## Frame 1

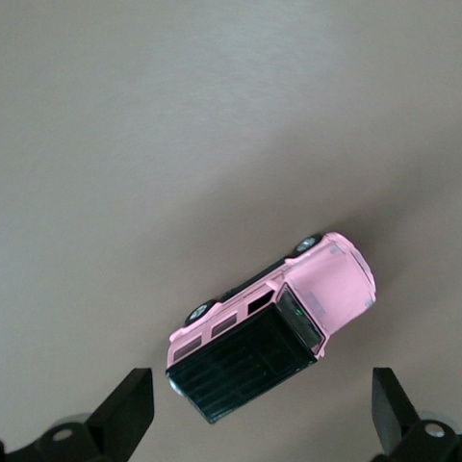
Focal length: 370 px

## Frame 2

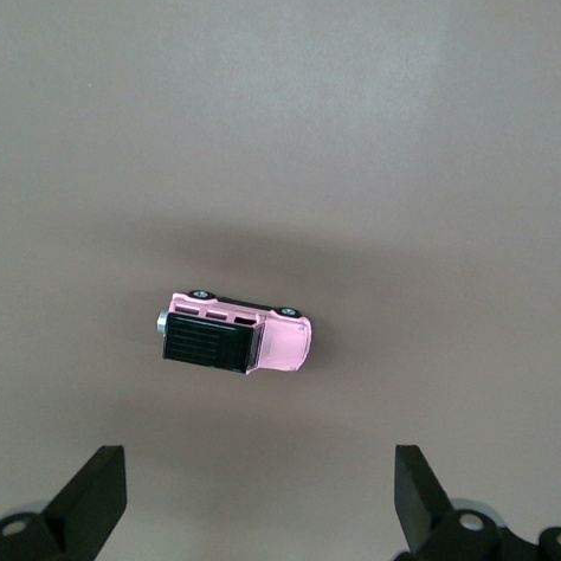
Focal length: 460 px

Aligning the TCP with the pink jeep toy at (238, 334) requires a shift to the left.
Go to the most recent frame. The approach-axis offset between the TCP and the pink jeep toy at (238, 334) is 8in.
